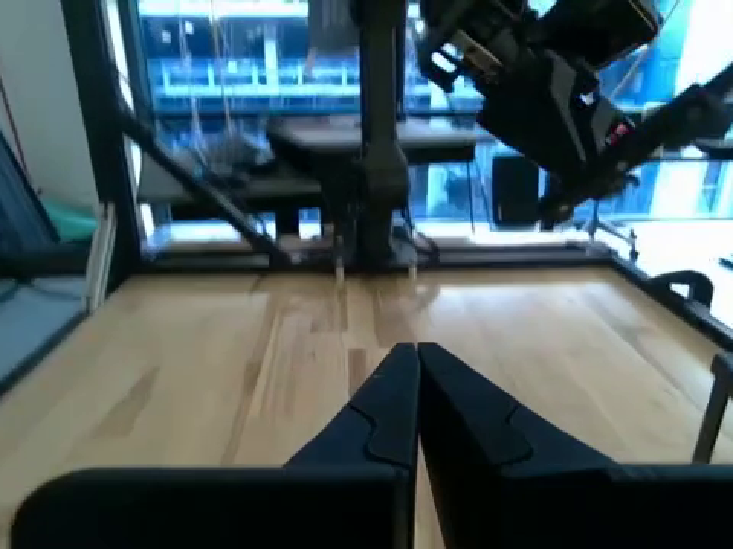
- the depth at the surface at 326,334?
Options: 284 millimetres | 569 millimetres
- 569 millimetres
- Not the pixel distance, the real one: how far is the surface at 104,192 from the surface at 52,353?
Options: 1894 millimetres | 489 millimetres | 962 millimetres | 248 millimetres
- 248 millimetres
- Depth to the surface at 648,386, please.
Options: 817 millimetres | 469 millimetres
- 469 millimetres
- From this vantage point, how far off is the surface at 104,192?
Options: 216 millimetres | 317 millimetres | 679 millimetres | 464 millimetres
- 679 millimetres
- Work out how far the surface at 472,418 is from the camera's viewpoint.
Options: 33 millimetres | 70 millimetres | 149 millimetres | 317 millimetres
- 70 millimetres
